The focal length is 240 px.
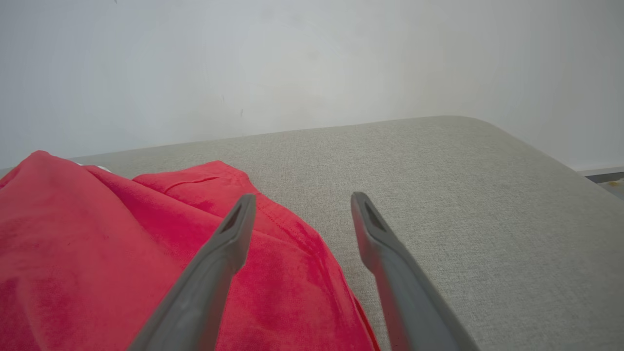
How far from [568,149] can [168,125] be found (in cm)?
108.8

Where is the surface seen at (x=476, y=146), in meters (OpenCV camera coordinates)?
(0.223, -0.065, 0.324)

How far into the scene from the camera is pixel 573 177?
26.4 centimetres

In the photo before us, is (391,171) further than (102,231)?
Yes

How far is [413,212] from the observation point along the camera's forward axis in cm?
22.4

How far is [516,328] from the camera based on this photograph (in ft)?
0.468

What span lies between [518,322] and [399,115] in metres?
0.529

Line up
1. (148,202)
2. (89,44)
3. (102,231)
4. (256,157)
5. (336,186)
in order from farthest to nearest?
(89,44), (256,157), (336,186), (148,202), (102,231)

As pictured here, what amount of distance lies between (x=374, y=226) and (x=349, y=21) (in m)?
0.537

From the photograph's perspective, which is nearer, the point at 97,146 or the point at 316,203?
the point at 316,203

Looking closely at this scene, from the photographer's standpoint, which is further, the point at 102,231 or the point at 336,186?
the point at 336,186

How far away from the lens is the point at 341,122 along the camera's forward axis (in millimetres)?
591

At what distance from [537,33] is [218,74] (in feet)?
2.317

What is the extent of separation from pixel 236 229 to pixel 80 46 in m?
0.686

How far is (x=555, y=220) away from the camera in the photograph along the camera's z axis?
20.8cm

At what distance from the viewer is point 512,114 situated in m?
0.597

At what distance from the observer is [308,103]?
1.856 feet

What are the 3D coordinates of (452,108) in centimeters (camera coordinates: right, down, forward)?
(34.1, -21.2, 58.4)

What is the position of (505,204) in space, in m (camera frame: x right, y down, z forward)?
(0.184, 0.010, 0.227)

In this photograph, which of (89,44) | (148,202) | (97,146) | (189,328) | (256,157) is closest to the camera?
(189,328)

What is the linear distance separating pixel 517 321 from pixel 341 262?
0.118 metres

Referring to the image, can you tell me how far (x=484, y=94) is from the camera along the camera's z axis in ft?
1.867

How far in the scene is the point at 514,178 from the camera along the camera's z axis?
0.259 metres
